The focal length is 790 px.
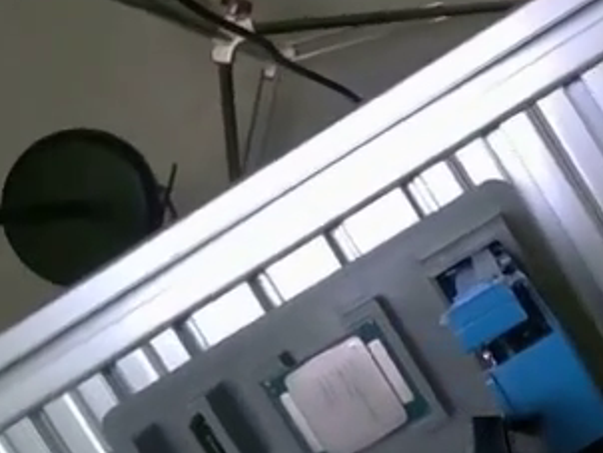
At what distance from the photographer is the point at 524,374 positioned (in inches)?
7.00

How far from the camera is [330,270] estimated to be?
0.347 meters

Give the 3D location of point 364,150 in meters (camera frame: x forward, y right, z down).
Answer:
(0.342, 0.028, -0.033)

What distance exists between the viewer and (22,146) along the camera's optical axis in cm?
122.8

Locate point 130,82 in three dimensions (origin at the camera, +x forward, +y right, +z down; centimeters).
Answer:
(118.8, -24.0, -20.8)

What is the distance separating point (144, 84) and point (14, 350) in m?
0.849

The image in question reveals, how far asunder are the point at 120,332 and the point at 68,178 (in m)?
0.828

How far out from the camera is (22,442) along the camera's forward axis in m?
0.380

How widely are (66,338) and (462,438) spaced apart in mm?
181

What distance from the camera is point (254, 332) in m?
0.349

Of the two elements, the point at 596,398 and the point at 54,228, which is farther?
the point at 54,228

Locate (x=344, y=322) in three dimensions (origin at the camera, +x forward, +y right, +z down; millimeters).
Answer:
(338, 19, 40)

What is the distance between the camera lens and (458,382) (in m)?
0.328

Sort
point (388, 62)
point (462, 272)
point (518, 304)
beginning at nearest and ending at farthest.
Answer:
point (518, 304) → point (462, 272) → point (388, 62)

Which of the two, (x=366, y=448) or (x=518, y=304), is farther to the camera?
(x=366, y=448)

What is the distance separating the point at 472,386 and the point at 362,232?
80 mm

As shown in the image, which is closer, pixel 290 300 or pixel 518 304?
pixel 518 304

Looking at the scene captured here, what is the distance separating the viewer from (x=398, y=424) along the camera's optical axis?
12.88 inches

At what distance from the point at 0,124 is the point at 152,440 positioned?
38.85 inches

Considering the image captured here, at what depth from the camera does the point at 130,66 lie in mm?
1188

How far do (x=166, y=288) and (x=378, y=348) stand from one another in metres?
0.099

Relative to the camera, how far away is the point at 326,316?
341 mm

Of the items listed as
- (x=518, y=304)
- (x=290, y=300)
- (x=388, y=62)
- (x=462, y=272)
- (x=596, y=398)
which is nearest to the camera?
(x=596, y=398)
